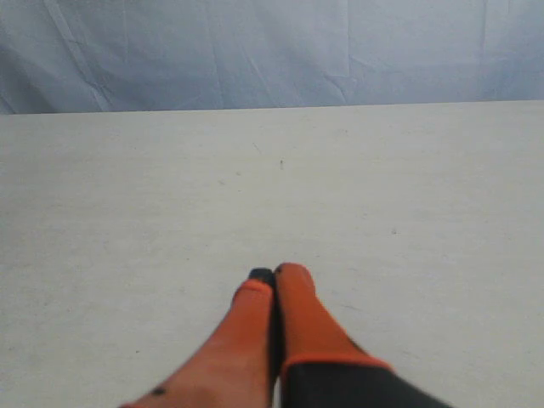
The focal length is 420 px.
In this image, the depth of the spot at pixel <393, 240> is roughly 35.8 centimetres.
The camera is separated from the spot at pixel <150, 226> by 40.8 centimetres.
Comparing the spot at pixel <323, 97> with the spot at pixel <330, 288>, the nearer to the camera is the spot at pixel <330, 288>.
The distance from the camera to the spot at pixel <464, 283> comes out to 31.4 centimetres.
Seen from the camera, the spot at pixel <164, 18> lies at a depth of 68.9 centimetres.
